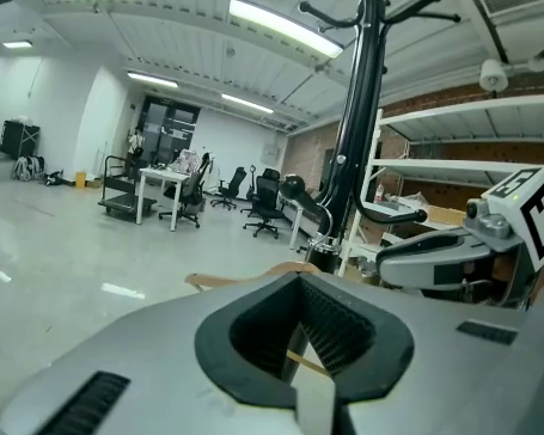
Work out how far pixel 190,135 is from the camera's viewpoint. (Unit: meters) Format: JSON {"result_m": 4.68}
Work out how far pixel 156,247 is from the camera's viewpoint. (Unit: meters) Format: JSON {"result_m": 1.93}
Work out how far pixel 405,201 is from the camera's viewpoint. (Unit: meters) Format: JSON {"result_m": 1.35}
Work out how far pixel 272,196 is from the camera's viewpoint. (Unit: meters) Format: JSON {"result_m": 3.41}
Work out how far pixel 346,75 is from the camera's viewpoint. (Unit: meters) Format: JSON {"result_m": 2.09}
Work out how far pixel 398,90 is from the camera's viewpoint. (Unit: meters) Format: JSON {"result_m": 1.66}
